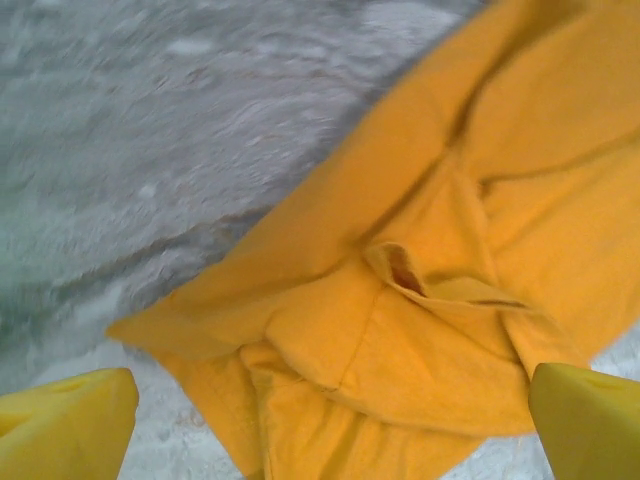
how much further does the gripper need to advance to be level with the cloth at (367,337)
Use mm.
124 mm

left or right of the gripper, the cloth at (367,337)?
right

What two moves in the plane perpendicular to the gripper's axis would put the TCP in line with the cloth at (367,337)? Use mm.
right by 23 mm and down by 86 mm

